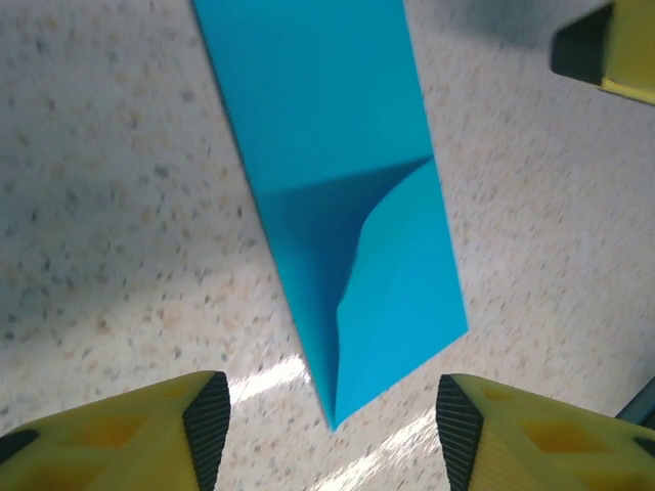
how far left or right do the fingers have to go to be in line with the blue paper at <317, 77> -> 0.007 m to the left.
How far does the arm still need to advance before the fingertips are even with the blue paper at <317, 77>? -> 0.102 m.
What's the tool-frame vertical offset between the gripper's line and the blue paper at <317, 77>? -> 0.061 m up.
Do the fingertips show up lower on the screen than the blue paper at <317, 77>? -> Yes.
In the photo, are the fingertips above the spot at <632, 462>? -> Yes.
